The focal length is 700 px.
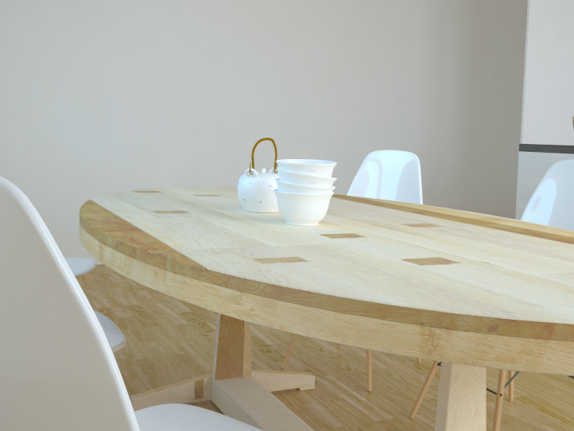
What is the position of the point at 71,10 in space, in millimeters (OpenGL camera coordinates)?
(-1457, 1382, -4711)

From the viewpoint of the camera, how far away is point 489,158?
633cm

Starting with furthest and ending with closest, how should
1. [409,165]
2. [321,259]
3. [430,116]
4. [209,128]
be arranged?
1. [430,116]
2. [209,128]
3. [409,165]
4. [321,259]

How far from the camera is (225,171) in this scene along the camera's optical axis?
17.4 feet

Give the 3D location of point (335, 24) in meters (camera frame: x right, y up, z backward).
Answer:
(0.39, 1.53, -5.54)

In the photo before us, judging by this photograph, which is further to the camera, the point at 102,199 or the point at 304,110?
the point at 304,110

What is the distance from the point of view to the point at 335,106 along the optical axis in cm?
562

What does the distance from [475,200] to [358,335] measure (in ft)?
18.3

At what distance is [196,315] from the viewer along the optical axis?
3.70 m

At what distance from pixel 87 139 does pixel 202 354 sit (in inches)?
92.4

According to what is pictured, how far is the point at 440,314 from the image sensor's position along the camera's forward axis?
3.01 feet

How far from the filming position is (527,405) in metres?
2.58

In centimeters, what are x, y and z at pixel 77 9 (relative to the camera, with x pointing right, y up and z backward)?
(-142, 140, -473)

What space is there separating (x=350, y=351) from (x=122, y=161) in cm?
251

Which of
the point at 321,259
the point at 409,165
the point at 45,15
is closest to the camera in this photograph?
the point at 321,259

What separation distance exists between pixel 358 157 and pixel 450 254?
14.6 ft

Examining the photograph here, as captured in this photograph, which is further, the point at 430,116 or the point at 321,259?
the point at 430,116

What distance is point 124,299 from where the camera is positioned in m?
4.00

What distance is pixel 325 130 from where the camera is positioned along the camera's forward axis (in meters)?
5.61

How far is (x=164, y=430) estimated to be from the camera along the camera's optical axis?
45.7 inches

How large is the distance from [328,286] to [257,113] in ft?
14.5

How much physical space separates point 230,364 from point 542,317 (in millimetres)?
1724

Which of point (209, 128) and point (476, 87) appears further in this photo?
point (476, 87)
